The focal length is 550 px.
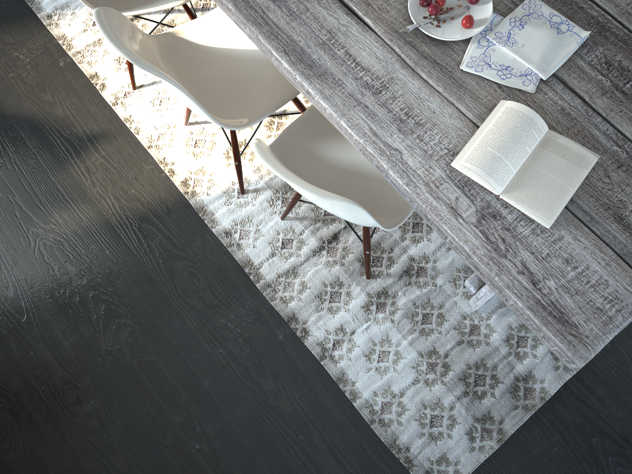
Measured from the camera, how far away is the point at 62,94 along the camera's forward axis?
2.27m

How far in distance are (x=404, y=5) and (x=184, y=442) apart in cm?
149

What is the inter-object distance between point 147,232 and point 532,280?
142 centimetres

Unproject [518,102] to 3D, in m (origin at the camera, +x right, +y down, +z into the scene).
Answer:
(0.47, -0.31, 1.27)

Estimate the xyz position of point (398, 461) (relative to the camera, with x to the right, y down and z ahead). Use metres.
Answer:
(0.26, 0.72, 1.76)

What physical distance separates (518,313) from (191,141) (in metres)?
1.47

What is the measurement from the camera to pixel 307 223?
2.03 meters

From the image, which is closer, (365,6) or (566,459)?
(365,6)

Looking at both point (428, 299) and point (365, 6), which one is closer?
point (365, 6)

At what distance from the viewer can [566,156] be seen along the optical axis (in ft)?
3.93

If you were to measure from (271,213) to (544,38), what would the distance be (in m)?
1.10

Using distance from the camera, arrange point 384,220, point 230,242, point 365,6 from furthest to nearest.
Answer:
point 230,242 → point 384,220 → point 365,6

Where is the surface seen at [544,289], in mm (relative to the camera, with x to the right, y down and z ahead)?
(471, 109, 1130)

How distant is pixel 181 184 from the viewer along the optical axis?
211 centimetres

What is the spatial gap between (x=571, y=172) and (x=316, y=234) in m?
1.01

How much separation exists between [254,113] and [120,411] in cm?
109

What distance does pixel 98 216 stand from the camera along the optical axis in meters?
2.08

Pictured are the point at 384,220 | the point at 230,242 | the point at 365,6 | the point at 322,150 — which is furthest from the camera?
the point at 230,242

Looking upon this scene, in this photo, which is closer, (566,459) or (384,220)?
(384,220)

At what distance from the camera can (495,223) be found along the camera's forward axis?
46.4 inches

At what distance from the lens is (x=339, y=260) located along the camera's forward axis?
197 centimetres

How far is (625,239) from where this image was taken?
115 centimetres

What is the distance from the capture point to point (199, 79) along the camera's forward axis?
1.77 metres
